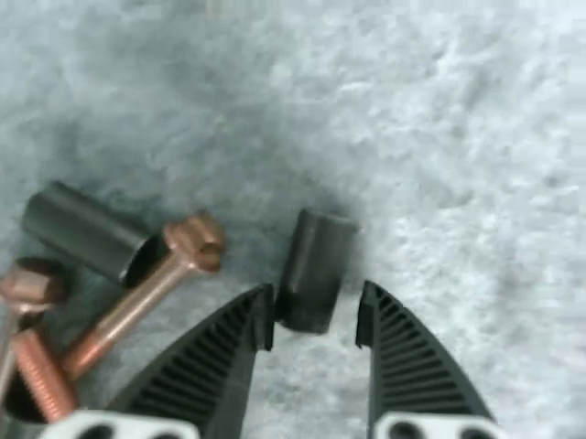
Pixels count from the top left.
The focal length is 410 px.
[request] How far is the black sleeve at (315, 261) from where the picture was taken? Measure in cm.
[reply] ~11.6 centimeters
[request] How far is the point at (506, 298) from where the picture was taken? Measure in cm.
[reply] ~12.8 centimeters
[request] How far is the point at (330, 274) from where the picture was taken? Measure in cm.
[reply] ~11.8 centimeters
[request] How far is the point at (224, 280) from where the picture was taken? Measure in cm.
[reply] ~12.9 centimeters
[request] How far is the point at (233, 65) from where the picture was taken? Measure in cm.
[reply] ~12.8 centimeters
[request] How far is the point at (524, 108) from where the picture was taken? Measure in cm.
[reply] ~12.7 centimeters
[request] how far is the point at (506, 298) from the black sleeve at (315, 261) in real life
Measure in cm.
[reply] ~6.2 centimeters
[request] Camera-to-point at (409, 245) range? Measure in cm.
[reply] ~12.8 centimeters
